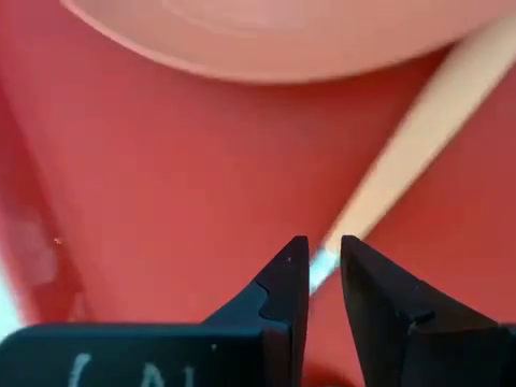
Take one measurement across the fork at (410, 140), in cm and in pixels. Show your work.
True span ≈ 1.8 cm
Opposite edges: (396, 129), (433, 159)
Span in pixels = √((433 - 396)² + (159 - 129)²) = 48 px
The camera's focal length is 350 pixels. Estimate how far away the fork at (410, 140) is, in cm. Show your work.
Distance from the camera = focal length × true span / span in pixels = 350 × 1.8 / 48 = 13.1 cm
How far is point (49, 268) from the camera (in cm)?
17.5
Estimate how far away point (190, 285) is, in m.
0.169
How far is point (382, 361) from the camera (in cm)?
7.3
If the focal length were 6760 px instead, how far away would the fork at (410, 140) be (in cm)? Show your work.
Distance from the camera = focal length × true span / span in pixels = 6760 × 1.8 / 48 = 253.5 cm
